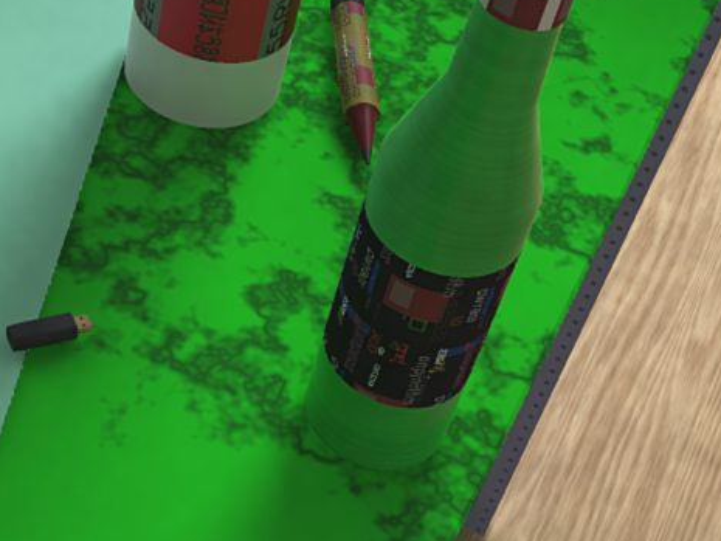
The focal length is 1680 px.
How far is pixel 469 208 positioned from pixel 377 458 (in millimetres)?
139

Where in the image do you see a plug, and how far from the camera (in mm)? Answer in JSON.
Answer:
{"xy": [47, 330], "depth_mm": 669}

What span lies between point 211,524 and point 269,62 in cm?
23.6

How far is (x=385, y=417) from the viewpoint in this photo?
2.126 ft

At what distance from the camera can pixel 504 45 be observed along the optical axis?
536mm

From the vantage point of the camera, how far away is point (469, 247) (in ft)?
1.90

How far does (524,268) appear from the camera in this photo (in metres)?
0.77

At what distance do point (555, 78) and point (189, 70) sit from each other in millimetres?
207

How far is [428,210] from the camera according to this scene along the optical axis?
57.2 centimetres

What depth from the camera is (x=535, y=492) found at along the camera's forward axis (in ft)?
6.07

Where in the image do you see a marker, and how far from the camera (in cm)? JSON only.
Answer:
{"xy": [355, 67], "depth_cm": 81.2}

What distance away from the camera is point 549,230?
31.05 inches

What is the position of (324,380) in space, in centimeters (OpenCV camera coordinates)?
(-1.4, 4.3, 65.9)

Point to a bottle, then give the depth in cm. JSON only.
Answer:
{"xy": [444, 219], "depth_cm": 57.2}

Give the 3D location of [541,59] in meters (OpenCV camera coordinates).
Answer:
(0.058, -0.068, 0.543)

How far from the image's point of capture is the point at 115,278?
0.71m
